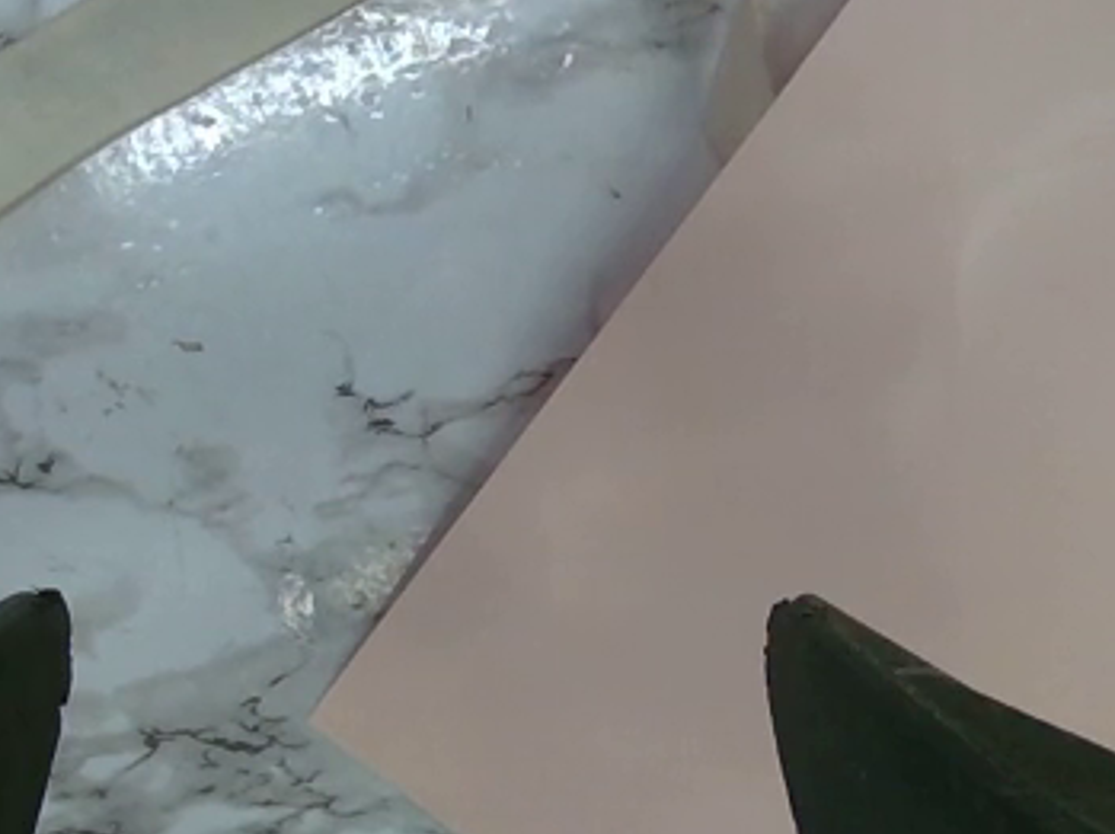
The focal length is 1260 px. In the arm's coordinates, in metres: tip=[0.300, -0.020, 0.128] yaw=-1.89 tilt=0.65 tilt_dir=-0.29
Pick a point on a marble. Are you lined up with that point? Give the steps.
Marble: at (196, 401)
Where the gripper would land if lowered vertically: (451, 433)
Gap right in the image ≈ -0.052 m
Gap up in the image ≈ 0.008 m
Image right, in the arm's axes = (cos(yaw), sin(yaw)) = (cos(-1.89), sin(-1.89)) = (-0.314, -0.949)
Image up, in the arm's axes = (-sin(yaw), cos(yaw)) = (0.949, -0.314)
Move = gap right × image right + gap up × image up = -0.052 × (-0.314, -0.949) + 0.008 × (0.949, -0.314) = (0.024, 0.047) m
Target = tip + move = (0.300, -0.020) + (0.024, 0.047) = (0.324, 0.027) m
Length of the move = √(0.024² + 0.047²) = 0.053 m
Lined up (within 0.02 m)? 0.053 ≥ 0.02, so no
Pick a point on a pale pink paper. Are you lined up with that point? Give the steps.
Pale pink paper: at (1055, 346)
Where the gripper would land if lowered vertically: (451, 433)
Gap right in the image ≈ 0.121 m
Gap up in the image ≈ 0.018 m
Image right, in the arm's axes = (cos(yaw), sin(yaw)) = (cos(-1.89), sin(-1.89)) = (-0.314, -0.949)
Image up, in the arm's axes = (-sin(yaw), cos(yaw)) = (0.949, -0.314)
Move = gap right × image right + gap up × image up = 0.121 × (-0.314, -0.949) + 0.018 × (0.949, -0.314) = (-0.021, -0.120) m
Target = tip + move = (0.300, -0.020) + (-0.021, -0.120) = (0.279, -0.140) m
Length of the move = √((-0.021)² + (-0.120)²) = 0.122 m
Lined up (within 0.02 m)? 0.122 ≥ 0.02, so no
